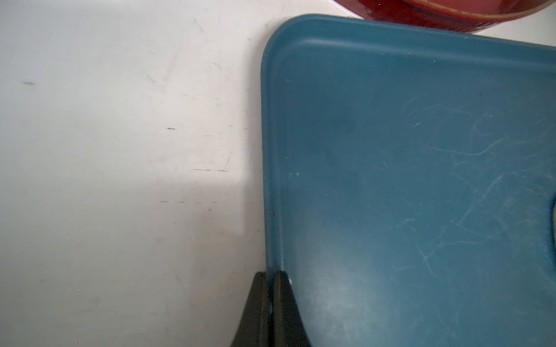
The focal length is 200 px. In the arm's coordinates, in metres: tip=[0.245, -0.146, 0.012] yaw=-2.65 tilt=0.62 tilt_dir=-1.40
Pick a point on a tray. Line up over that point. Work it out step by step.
Tray: at (272, 150)
Where the gripper would land: (274, 279)
Offset right in the picture ≈ -0.001 m
Offset up in the picture ≈ 0.059 m
Picture right, in the arm's axes = (cos(yaw), sin(yaw)) = (cos(-2.65), sin(-2.65)) = (-0.882, -0.472)
Picture up, in the arm's axes = (-sin(yaw), cos(yaw)) = (0.472, -0.882)
Move = offset right · picture right + offset up · picture up = -0.001 · (-0.882, -0.472) + 0.059 · (0.472, -0.882) = (0.029, -0.052) m
Target = tip + move = (0.245, -0.146) + (0.029, -0.052) = (0.274, -0.198) m
Distance to move = √(0.029² + (-0.052)²) = 0.060 m
Lined up to begin with (within 0.02 m)? 0.060 ≥ 0.02, so no
